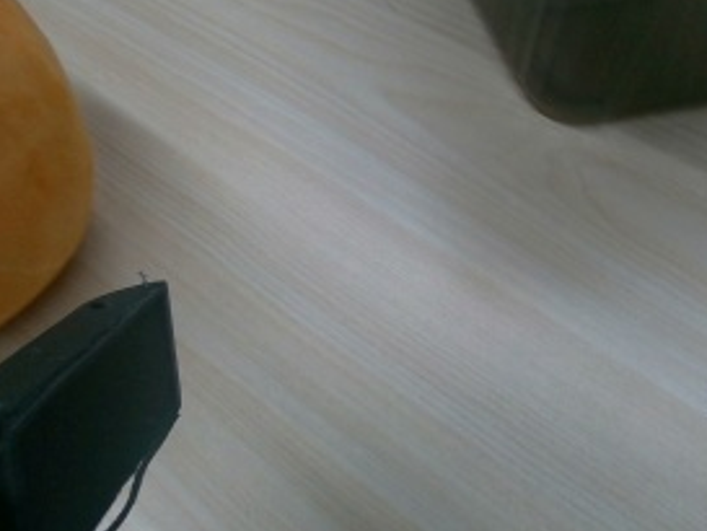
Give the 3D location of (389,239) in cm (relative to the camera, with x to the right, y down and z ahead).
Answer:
(1.4, -1.0, 20.7)

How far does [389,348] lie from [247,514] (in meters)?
0.065

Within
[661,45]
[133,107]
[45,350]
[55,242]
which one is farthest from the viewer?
[133,107]

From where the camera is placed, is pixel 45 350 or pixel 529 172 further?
pixel 529 172

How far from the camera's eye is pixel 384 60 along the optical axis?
0.255m

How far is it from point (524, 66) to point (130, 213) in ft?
0.554

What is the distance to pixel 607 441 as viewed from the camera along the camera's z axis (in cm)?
16.9

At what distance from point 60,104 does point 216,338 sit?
82mm

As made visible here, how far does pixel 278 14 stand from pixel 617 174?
0.174 metres

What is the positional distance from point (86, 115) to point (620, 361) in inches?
8.95

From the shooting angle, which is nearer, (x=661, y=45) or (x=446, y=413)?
(x=446, y=413)

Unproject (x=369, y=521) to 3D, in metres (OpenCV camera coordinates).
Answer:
(0.005, 0.073, 0.160)

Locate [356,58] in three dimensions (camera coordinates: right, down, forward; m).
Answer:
(0.002, -0.095, 0.257)

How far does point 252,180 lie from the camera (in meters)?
0.222

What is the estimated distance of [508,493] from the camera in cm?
16.3

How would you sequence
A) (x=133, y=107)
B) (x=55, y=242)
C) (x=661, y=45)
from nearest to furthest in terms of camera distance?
(x=55, y=242) → (x=661, y=45) → (x=133, y=107)

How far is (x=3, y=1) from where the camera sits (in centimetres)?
15.4

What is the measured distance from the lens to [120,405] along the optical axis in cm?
7.4

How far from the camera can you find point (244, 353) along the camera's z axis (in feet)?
0.612

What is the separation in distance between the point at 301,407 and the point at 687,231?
159 mm

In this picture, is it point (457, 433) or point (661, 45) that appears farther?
point (661, 45)

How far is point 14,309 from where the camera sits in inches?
6.48

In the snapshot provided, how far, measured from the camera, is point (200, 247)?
20.7 cm
